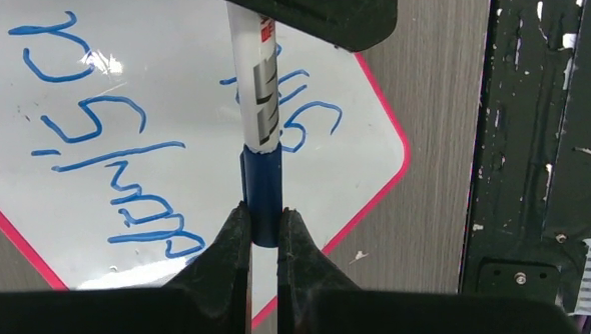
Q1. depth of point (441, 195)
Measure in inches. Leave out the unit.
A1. 16.5

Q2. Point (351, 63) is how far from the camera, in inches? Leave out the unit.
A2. 14.0

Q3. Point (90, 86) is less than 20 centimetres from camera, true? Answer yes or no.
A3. no

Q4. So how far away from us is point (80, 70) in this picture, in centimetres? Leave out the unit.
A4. 25.0

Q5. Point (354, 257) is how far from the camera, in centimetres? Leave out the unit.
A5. 46.2

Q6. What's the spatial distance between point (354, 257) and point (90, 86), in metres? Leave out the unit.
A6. 0.314

